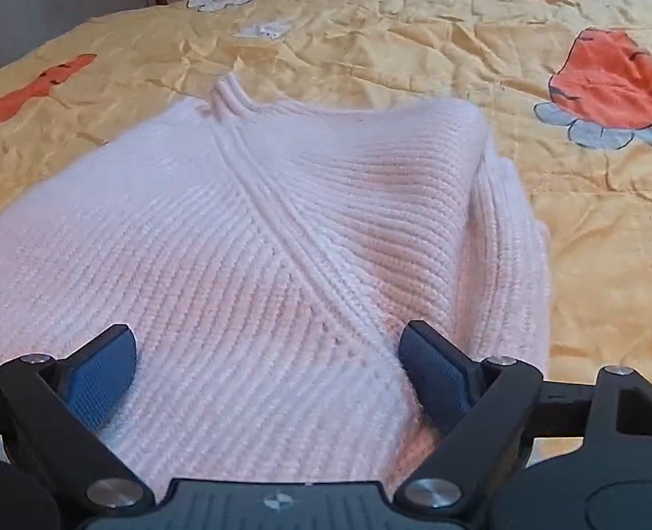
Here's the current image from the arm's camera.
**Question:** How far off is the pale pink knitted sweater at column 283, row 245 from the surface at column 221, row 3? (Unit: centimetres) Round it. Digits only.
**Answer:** 61

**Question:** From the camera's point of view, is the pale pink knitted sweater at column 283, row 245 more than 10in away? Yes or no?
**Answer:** No

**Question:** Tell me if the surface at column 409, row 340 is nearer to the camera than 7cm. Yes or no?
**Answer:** No

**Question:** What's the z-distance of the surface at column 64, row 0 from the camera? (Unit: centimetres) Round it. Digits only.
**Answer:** 111

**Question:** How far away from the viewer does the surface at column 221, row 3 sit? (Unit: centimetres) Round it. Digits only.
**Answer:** 67

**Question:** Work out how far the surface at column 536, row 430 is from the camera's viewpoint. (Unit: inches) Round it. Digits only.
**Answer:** 4

